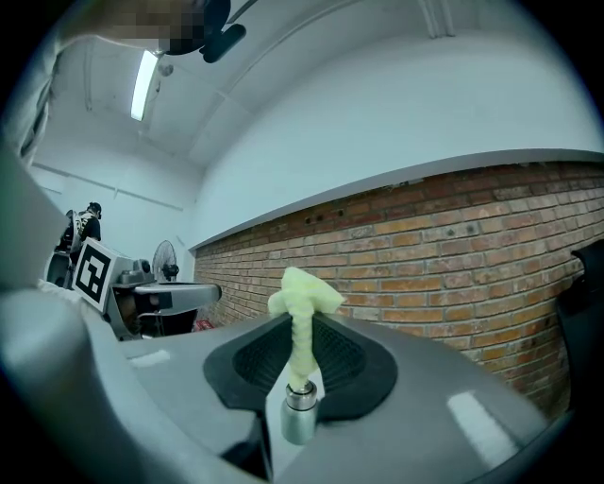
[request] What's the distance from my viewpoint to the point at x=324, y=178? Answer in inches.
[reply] roughly 24.8 in
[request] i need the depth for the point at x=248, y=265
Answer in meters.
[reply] roughly 1.100 m
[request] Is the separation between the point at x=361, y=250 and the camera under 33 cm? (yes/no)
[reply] no
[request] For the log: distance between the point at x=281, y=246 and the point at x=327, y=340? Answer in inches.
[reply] roughly 33.2 in
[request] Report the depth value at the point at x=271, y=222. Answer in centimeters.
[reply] roughly 101.8 cm
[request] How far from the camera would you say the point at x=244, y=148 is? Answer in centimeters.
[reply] roughly 133.7 cm
